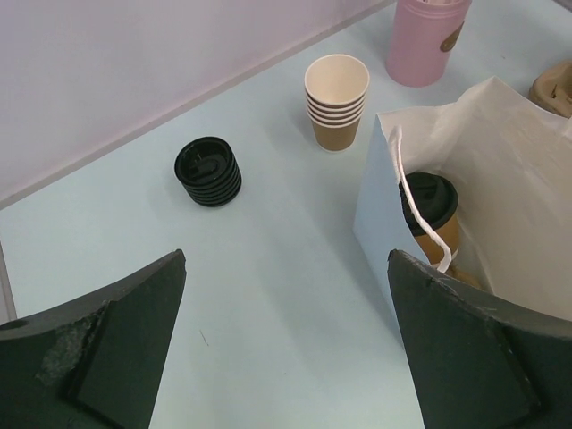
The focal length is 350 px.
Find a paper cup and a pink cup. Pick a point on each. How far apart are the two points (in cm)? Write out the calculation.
Paper cup: at (336, 79), depth ≈ 51.1 cm
Pink cup: at (427, 26), depth ≈ 51.4 cm
Offset in the image plane ≈ 15.9 cm
Depth offset = 51.4 − 51.1 = 0.3 cm
Distance = √(offset in the image plane² + depth offset²) = √(15.9² + 0.3²) = 15.9 cm
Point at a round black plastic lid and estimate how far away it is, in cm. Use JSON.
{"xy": [435, 197], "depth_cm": 37.2}
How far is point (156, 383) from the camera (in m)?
0.118
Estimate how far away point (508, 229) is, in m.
0.377
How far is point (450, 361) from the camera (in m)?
0.093
